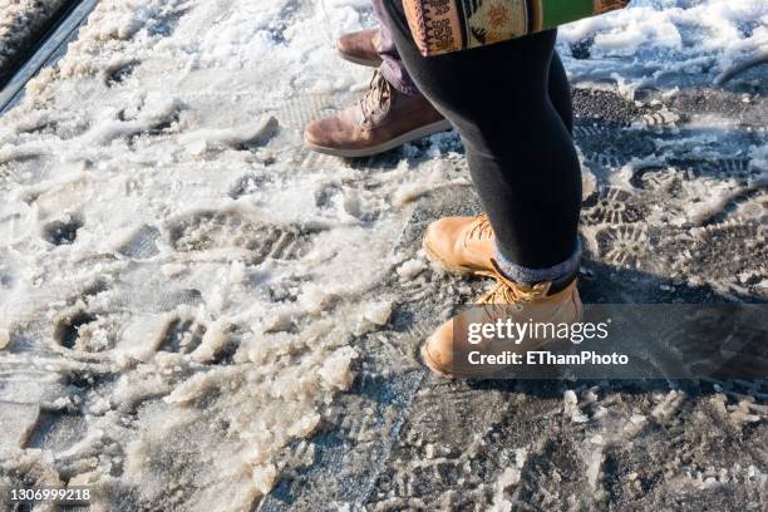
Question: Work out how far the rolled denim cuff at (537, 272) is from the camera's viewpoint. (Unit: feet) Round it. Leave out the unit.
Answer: 5

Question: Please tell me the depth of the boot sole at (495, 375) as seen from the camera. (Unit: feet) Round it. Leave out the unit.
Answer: 6

